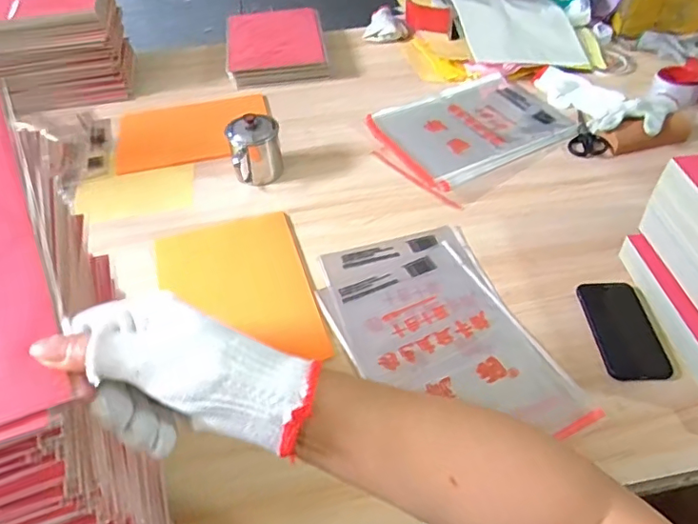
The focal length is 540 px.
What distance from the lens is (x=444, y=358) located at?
2.255 feet

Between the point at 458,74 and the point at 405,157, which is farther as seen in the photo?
the point at 458,74

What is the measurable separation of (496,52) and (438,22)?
0.168 m

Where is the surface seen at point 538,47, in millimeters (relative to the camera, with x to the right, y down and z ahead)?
(435, -493, 1232)

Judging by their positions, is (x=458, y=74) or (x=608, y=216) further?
(x=458, y=74)

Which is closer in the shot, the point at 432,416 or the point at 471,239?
the point at 432,416

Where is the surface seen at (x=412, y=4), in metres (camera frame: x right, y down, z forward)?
(0.162, -0.655, 1.363)

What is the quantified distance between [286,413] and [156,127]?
3.124 ft

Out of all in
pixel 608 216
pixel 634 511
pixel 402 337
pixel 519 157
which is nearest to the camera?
pixel 634 511

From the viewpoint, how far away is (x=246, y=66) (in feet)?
4.006

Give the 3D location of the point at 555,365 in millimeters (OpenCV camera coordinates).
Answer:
(256, 128, 664)

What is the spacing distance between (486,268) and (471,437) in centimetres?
51.9

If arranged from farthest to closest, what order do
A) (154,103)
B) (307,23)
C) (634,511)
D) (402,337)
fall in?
(307,23), (154,103), (402,337), (634,511)

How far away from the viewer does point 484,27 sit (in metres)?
1.257

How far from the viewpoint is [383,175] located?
0.963 metres

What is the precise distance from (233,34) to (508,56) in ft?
2.113

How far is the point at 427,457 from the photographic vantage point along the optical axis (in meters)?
0.292

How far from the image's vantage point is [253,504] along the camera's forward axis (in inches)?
23.23

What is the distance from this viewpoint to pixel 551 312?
2.339ft

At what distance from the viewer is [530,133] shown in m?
1.028

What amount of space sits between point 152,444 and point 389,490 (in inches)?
5.21

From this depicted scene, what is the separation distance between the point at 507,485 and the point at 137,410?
0.666 ft

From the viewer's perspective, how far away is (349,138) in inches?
41.77
